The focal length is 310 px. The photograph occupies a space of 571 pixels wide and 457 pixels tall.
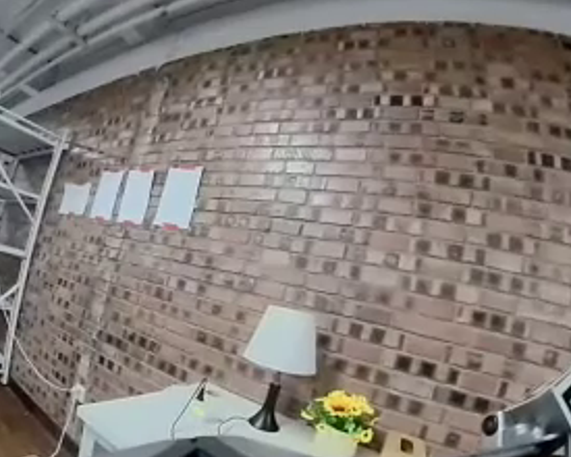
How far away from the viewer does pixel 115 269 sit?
1394 millimetres

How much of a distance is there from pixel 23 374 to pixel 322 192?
6.921 feet

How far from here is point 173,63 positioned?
1703 mm

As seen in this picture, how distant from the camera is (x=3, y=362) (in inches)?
58.06

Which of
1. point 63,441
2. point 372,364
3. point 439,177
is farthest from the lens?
point 63,441

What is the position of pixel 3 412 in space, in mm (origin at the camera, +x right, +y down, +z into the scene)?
(-1623, 1079, 1148)

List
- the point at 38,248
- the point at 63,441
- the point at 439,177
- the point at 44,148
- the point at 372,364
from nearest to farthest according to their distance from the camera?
the point at 372,364, the point at 439,177, the point at 63,441, the point at 38,248, the point at 44,148

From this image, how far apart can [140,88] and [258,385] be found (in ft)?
5.900

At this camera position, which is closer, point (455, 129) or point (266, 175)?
point (455, 129)

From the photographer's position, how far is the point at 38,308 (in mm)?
1542

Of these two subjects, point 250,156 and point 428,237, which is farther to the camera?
point 250,156

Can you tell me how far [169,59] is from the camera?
1733mm

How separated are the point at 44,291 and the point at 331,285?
68.27 inches

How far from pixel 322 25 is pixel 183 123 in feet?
2.634

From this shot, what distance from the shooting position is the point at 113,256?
142.4 centimetres

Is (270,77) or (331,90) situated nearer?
(331,90)

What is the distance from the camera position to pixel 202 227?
1.292 metres

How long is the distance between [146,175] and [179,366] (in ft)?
3.181

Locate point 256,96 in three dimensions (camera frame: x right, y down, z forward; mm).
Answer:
(-109, -593, 1403)

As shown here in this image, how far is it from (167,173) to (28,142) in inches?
55.98

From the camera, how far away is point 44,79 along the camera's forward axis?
2399 mm

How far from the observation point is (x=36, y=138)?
5.698 ft

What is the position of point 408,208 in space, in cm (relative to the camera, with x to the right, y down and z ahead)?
(39.8, -6.8, 106.0)
